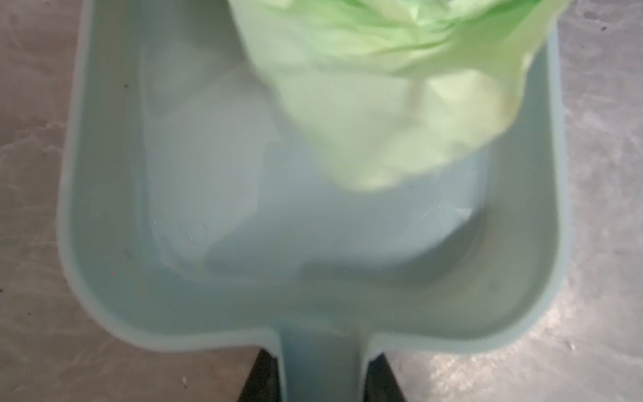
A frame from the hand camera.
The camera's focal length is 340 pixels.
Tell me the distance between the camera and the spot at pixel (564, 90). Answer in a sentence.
The spot at pixel (564, 90) appears at a camera distance of 10.3 centimeters.
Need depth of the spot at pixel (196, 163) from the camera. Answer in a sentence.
The camera sees the spot at pixel (196, 163) at a depth of 10.2 centimeters.
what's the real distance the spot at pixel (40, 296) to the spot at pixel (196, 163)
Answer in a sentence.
The spot at pixel (40, 296) and the spot at pixel (196, 163) are 6.7 centimeters apart.
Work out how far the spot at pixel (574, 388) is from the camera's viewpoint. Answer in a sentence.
The spot at pixel (574, 388) lies at roughly 10.9 centimeters from the camera.
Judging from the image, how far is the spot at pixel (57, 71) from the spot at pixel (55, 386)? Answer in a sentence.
The segment joining the spot at pixel (57, 71) and the spot at pixel (55, 386) has a length of 9.6 centimeters.
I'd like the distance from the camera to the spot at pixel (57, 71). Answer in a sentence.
From the lens, the spot at pixel (57, 71) is about 11.0 centimeters away.
